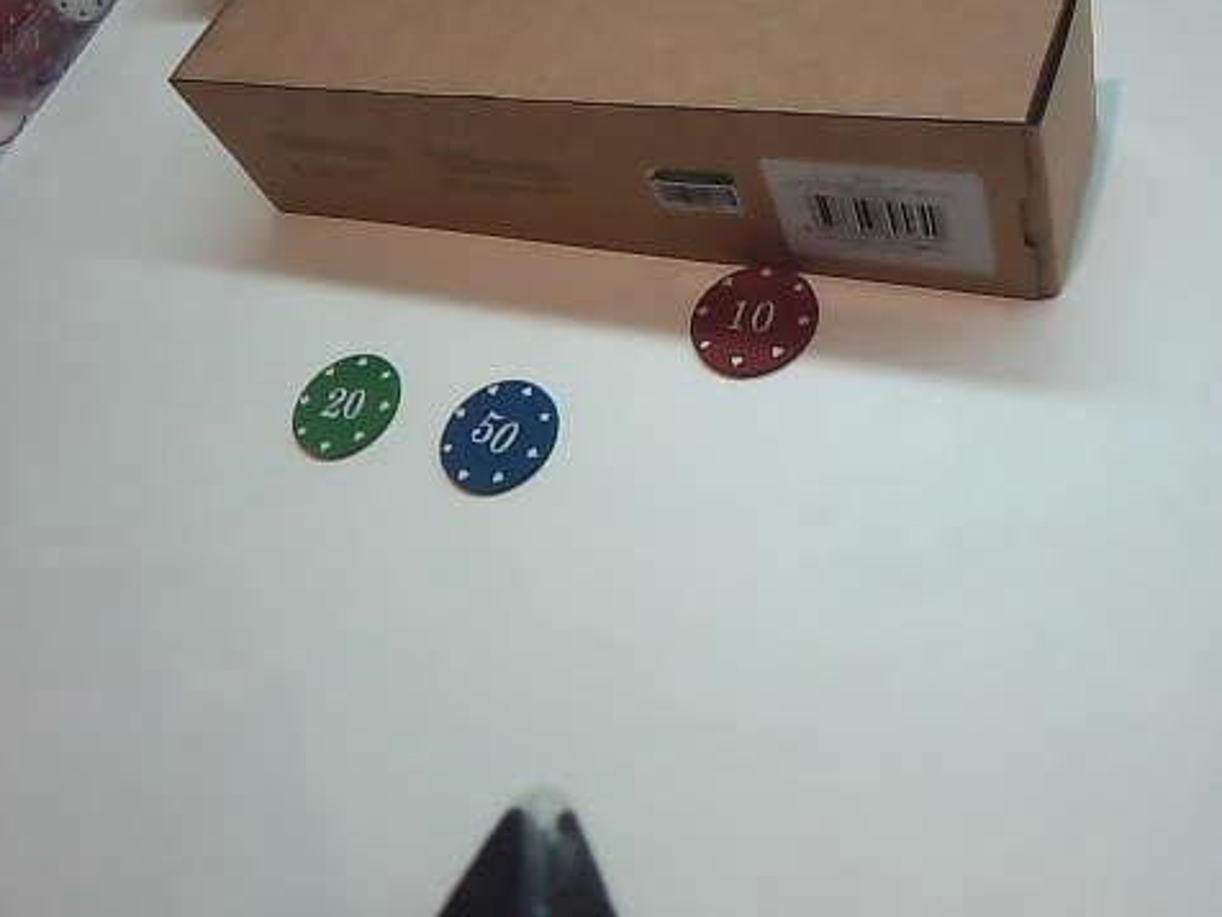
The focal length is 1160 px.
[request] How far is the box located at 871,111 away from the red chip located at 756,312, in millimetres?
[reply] about 80 millimetres
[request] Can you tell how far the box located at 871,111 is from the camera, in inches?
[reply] about 11 inches
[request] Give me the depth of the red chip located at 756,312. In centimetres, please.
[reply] about 35 centimetres
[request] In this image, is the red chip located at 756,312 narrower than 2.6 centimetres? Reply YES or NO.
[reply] NO
